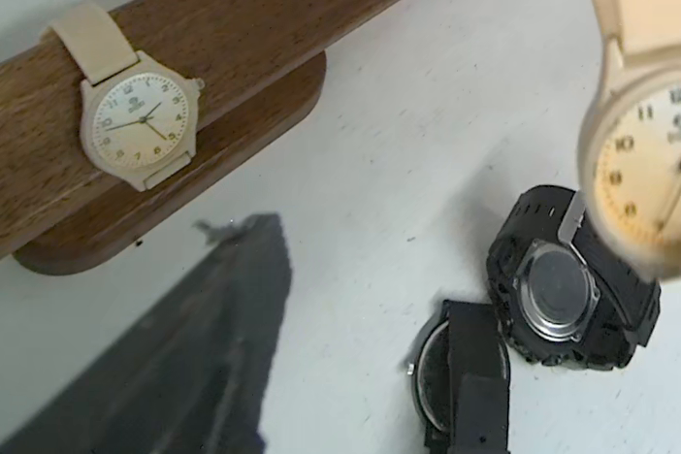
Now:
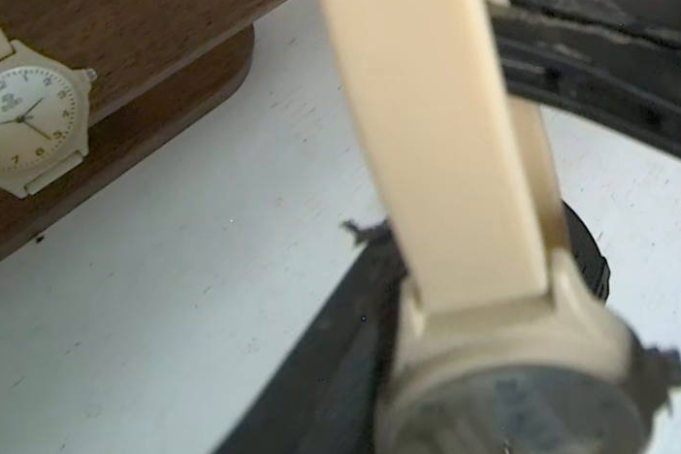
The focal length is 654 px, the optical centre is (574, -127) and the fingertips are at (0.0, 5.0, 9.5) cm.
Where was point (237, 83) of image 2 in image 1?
[310, 107]
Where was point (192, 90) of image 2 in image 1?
[273, 109]
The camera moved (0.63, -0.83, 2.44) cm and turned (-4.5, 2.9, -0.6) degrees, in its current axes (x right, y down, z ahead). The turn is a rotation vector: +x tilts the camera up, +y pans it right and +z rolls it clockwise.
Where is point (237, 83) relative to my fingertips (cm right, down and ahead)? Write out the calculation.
Same point in image 1: (310, 107)
Lens distortion: small
Corrected for the turn = (310, 107) rotated by (4.5, -2.9, 0.6) degrees = (276, 52)
Disparity in x = 276 − 237 = 39 px
Pixels from centre = 276 − 574 = -298 px
Depth = (focal length × move right − pixels from centre × move ahead) ÷ disparity = (654 × 0.63 − (-298) × 2.44) ÷ 39 = (412.02 − (-727.12)) ÷ 39 = 1139.14 ÷ 39 = 29.2 cm
Right of the camera ≈ -15.1 cm
Down from the camera ≈ 8.8 cm
Offset = (right, down, depth) − fingertips = (-15.1, 8.8, 29.2) − (0.0, 5.0, 9.5) = (-15.1, 3.8, 19.7) cm
Between the fingers? no
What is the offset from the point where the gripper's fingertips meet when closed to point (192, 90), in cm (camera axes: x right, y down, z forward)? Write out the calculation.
Same point in image 1: (273, 109)
Lens distortion: small
Corrected for the turn = (273, 109) rotated by (4.5, -2.9, 0.6) degrees = (238, 54)
Disparity in x = 238 − 192 = 46 px
Pixels from centre = 238 − 574 = -336 px
Depth = (focal length × move right − pixels from centre × move ahead) ÷ disparity = (654 × 0.63 − (-336) × 2.44) ÷ 46 = (412.02 − (-819.84)) ÷ 46 = 1231.86 ÷ 46 = 26.8 cm
Right of the camera ≈ -15.7 cm
Down from the camera ≈ 8.3 cm
Offset = (right, down, depth) − fingertips = (-15.7, 8.3, 26.8) − (0.0, 5.0, 9.5) = (-15.7, 3.3, 17.3) cm
Between the fingers? no
